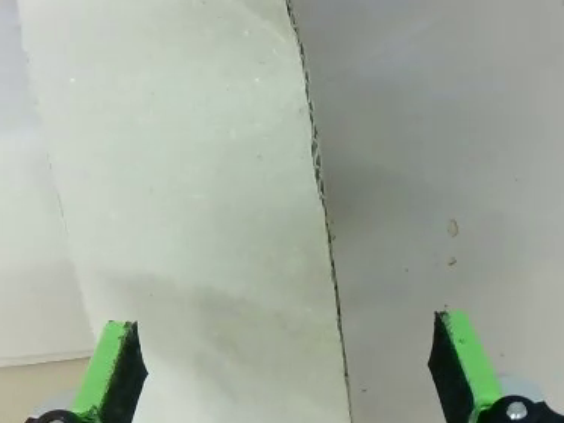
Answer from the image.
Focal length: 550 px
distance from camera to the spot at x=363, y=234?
roughly 32.2 centimeters
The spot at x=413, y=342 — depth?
roughly 34.4 centimeters
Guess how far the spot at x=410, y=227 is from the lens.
roughly 32.3 centimeters
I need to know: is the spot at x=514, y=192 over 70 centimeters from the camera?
no
